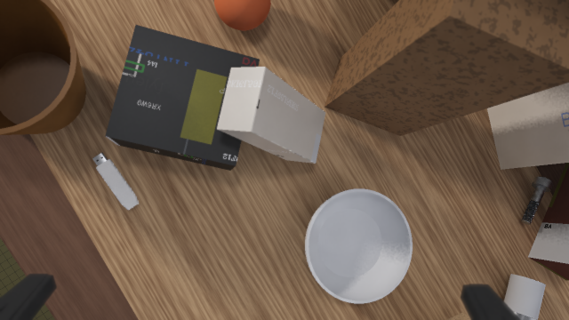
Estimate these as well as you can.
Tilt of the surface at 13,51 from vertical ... 11°
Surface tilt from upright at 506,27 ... 90°
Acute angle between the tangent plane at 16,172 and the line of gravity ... 90°
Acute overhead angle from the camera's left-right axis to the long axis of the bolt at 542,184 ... 60°
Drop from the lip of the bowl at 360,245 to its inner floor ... 0.021 metres
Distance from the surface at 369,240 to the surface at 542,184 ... 0.164 metres
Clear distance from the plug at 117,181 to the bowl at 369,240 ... 0.123 metres
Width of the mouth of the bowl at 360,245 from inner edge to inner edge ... 0.081 metres
